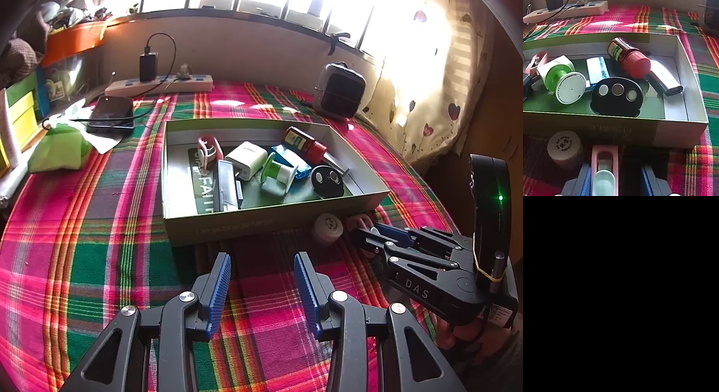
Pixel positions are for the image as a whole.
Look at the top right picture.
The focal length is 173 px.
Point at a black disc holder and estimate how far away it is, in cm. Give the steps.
Position in the image: (617, 97)
Opposite edges: (591, 95), (643, 98)
Span in pixels = √((643 − 591)² + (98 − 95)²) = 52 px
Actual span ≈ 4.7 cm
Depth = focal length × actual span / span in pixels = 173 × 4.7 / 52 = 15.6 cm
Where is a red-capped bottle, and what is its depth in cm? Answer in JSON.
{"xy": [629, 58], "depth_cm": 17.6}
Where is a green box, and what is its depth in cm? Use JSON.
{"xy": [587, 128], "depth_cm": 12.9}
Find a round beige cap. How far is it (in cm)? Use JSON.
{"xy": [565, 149], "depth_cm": 12.3}
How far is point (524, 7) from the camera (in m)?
0.507
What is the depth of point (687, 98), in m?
0.158
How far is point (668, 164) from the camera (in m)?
0.129
